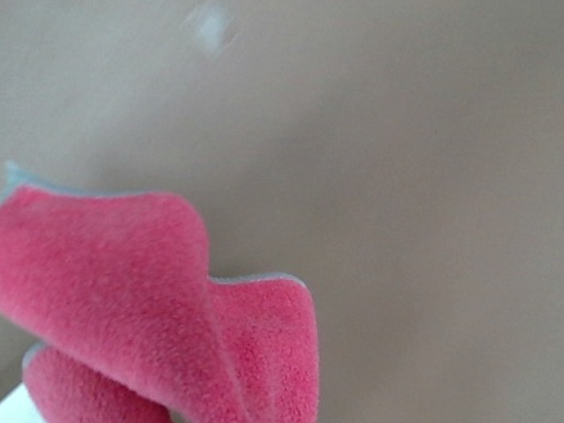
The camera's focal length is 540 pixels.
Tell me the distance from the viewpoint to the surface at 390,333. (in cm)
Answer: 44.5
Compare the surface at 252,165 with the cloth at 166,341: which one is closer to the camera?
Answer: cloth at 166,341
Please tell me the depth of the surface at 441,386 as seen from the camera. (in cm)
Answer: 46.9
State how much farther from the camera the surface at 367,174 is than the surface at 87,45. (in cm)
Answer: 7.0
